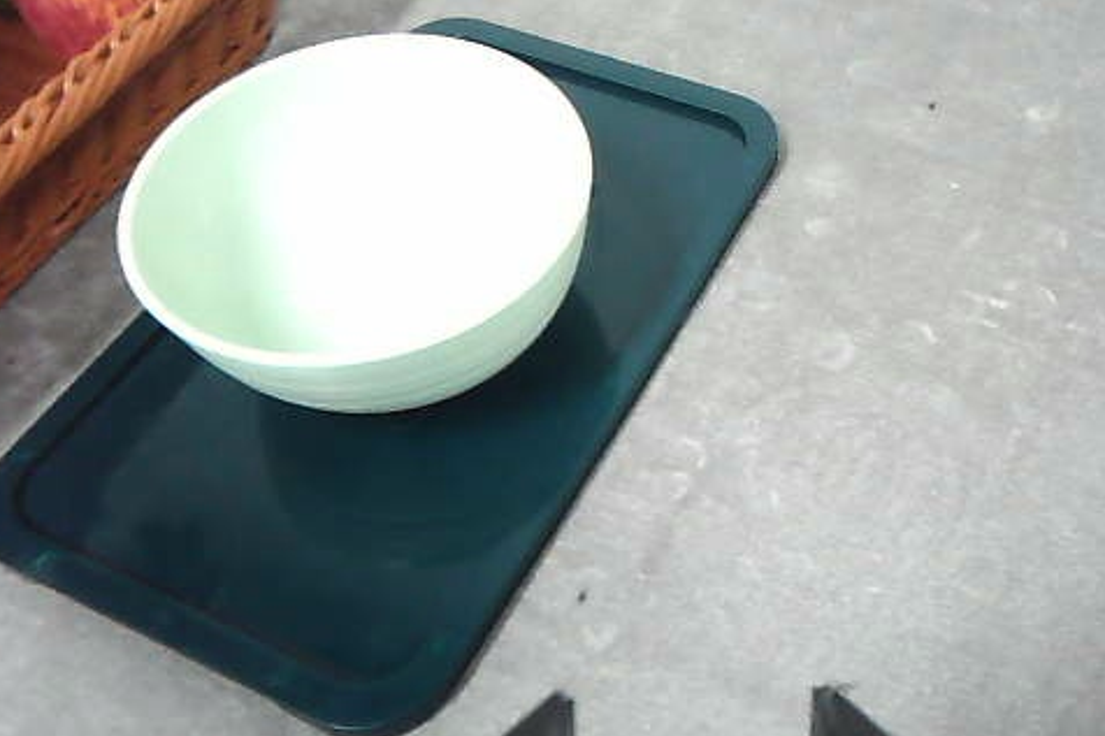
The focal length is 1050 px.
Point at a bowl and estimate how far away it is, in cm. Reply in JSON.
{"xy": [351, 226], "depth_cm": 35.2}
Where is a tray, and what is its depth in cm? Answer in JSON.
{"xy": [335, 558], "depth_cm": 30.3}
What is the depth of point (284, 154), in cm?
33.8
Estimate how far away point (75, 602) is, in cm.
30.2
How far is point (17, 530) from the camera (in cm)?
30.7
